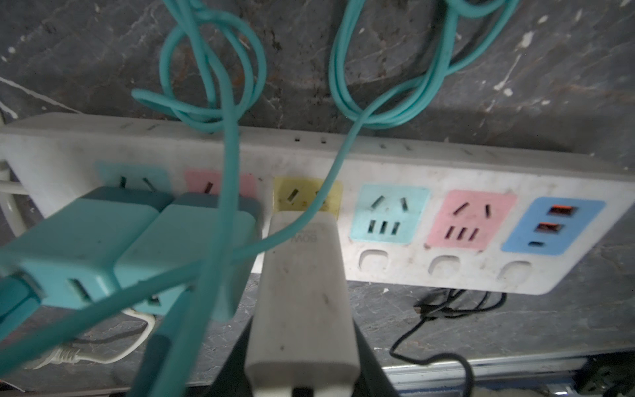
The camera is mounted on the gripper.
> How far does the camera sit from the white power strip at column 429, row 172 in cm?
Close to 10.1 centimetres.
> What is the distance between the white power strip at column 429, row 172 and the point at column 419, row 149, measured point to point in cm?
That's roughly 1.4 centimetres.
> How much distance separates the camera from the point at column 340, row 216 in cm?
About 11.5 centimetres.
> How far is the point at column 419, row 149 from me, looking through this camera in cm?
About 10.9 centimetres from the camera.
